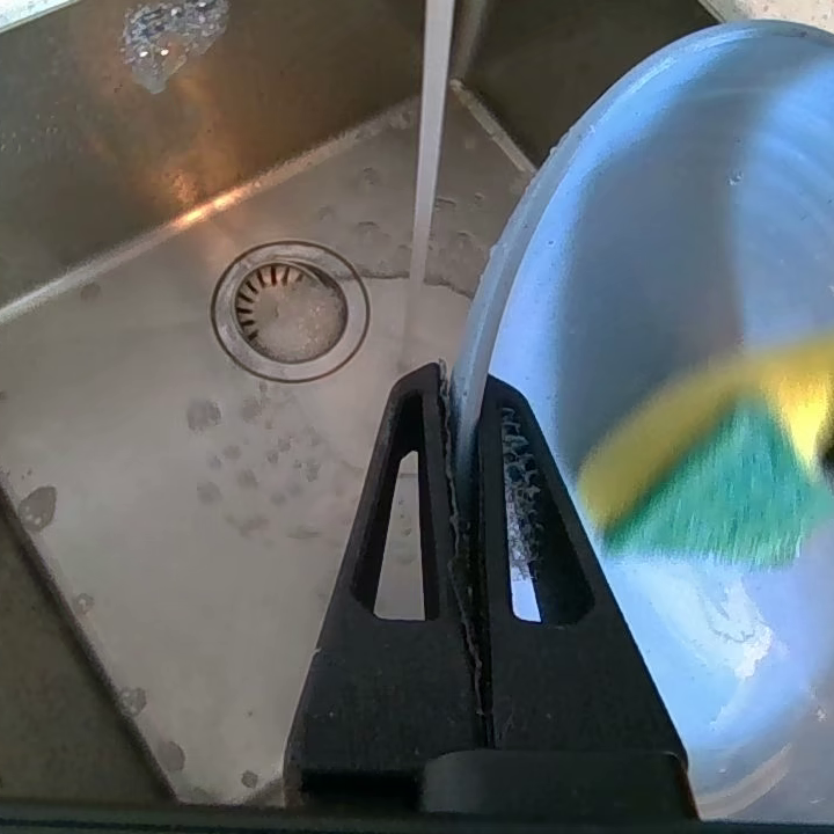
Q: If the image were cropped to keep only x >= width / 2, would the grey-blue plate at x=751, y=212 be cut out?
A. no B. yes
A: A
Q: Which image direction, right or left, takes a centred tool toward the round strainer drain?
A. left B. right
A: A
